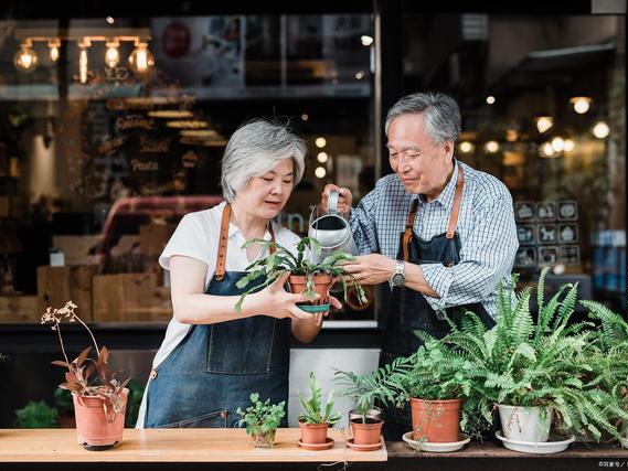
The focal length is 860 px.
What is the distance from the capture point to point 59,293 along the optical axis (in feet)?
20.9

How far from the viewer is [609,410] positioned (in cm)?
231

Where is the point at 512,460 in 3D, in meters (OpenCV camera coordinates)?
(0.53, 0.60, 2.29)

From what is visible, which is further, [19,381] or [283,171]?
[19,381]

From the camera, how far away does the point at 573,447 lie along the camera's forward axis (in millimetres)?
2372

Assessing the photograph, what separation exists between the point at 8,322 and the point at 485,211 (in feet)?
11.8

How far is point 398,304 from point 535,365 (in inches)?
31.3

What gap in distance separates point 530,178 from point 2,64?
5070mm

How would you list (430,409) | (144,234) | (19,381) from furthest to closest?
1. (144,234)
2. (19,381)
3. (430,409)

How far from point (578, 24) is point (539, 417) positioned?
8.32 metres

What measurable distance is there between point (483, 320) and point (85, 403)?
1.29 metres

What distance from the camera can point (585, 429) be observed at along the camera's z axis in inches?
92.4

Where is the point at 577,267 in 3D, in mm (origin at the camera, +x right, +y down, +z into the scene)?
(2187, 265, 7199)

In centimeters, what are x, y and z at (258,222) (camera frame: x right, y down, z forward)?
(-18, -4, 278)

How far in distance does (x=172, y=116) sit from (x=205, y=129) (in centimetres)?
33

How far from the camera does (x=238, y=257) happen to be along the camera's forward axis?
2729 mm

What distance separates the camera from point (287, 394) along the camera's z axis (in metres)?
2.81

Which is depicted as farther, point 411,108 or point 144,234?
point 144,234

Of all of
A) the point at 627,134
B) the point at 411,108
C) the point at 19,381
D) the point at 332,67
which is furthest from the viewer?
the point at 332,67

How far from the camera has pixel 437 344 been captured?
2391mm

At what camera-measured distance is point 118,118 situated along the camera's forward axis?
7.60m

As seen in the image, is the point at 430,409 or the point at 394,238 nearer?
the point at 430,409

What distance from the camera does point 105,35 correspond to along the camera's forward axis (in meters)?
7.39
